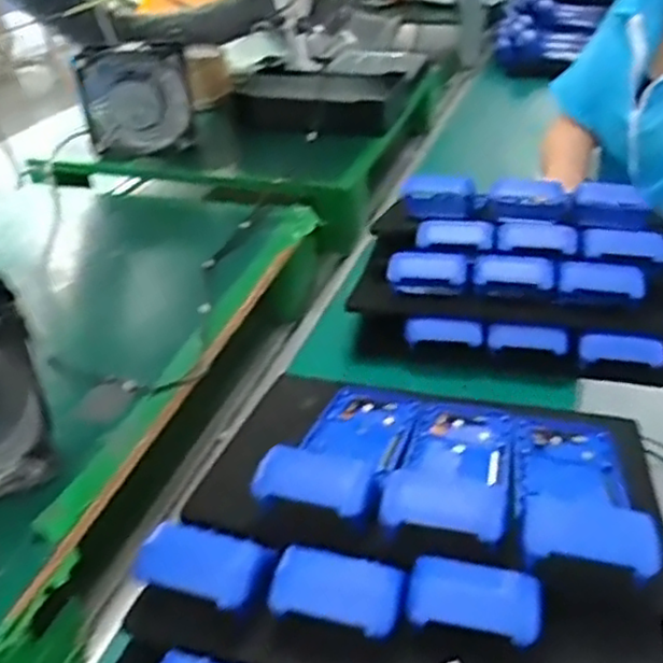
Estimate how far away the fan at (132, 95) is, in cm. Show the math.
Edges: (81, 101), (192, 101)
Actual span ≈ 15.9 cm
Span in pixels = 192 - 81 = 111 px
Focal length ≈ 740 px
Depth = focal length * actual span / span in pixels = 740 * 15.9 / 111 = 106.0 cm
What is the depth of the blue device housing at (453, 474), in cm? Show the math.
Edges: (444, 405), (444, 530)
Actual span ≈ 9.9 cm
Span in pixels = 530 - 405 = 125 px
Depth = focal length * actual span / span in pixels = 740 * 9.9 / 125 = 58.6 cm
